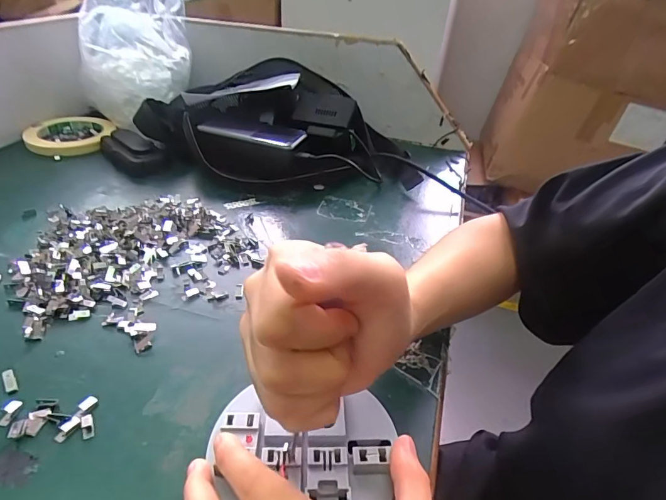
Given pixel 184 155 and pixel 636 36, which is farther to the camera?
pixel 636 36

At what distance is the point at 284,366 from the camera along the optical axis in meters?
0.156

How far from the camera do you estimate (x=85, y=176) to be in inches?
19.35

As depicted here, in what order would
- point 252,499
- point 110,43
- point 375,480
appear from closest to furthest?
point 252,499
point 375,480
point 110,43

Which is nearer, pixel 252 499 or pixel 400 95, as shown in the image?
pixel 252 499

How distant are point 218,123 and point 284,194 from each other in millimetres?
122

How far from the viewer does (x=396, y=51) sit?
567 mm

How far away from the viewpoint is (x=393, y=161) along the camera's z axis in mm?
521

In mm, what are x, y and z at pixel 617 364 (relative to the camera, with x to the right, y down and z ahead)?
(158, 63, 231)

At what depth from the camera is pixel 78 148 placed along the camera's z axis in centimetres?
53.7

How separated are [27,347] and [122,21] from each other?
1.635ft

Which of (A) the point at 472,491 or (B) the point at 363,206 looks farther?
(B) the point at 363,206

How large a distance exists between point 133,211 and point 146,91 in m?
0.222

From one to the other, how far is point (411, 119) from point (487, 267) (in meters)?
0.370

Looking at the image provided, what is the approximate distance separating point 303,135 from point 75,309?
307 mm

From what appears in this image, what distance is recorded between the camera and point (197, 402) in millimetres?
266

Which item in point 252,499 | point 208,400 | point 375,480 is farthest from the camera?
point 208,400

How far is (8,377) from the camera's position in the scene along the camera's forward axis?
26.3cm

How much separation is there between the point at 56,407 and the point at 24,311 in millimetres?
102

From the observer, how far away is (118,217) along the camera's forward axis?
1.328ft

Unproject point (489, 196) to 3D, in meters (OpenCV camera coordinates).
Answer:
(0.561, -0.193, 1.501)

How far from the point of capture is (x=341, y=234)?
42.5cm

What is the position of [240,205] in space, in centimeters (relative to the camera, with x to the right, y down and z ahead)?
(-10.1, -4.9, 45.8)
